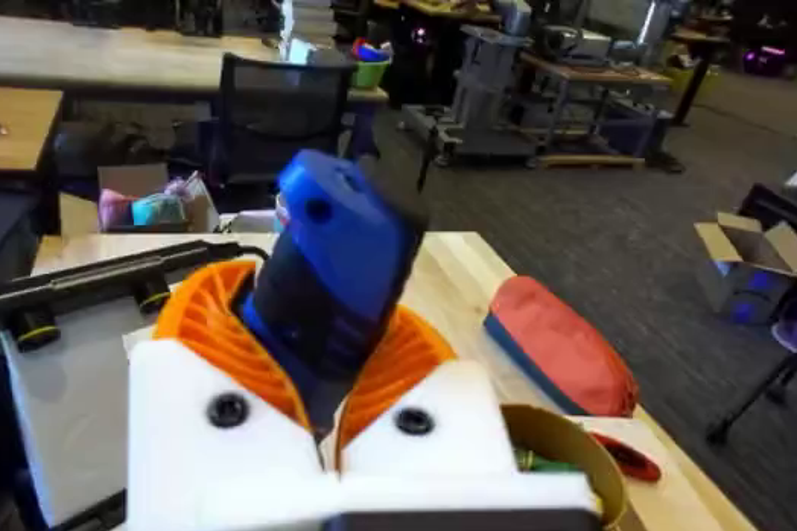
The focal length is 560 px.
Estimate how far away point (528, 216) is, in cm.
348.0
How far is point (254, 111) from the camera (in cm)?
190.9
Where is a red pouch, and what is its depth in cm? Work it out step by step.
Location: (560, 349)
Endpoints: (499, 290), (625, 416)
Size in the image = √((625 − 499)² + (416 − 290)²) = 178 px
True size ≈ 23.3 cm
Depth = focal length × true size / size in the image = 560 × 23.3 / 178 = 73.3 cm
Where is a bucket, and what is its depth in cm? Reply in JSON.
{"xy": [571, 455], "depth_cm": 53.3}
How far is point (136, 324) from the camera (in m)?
0.305
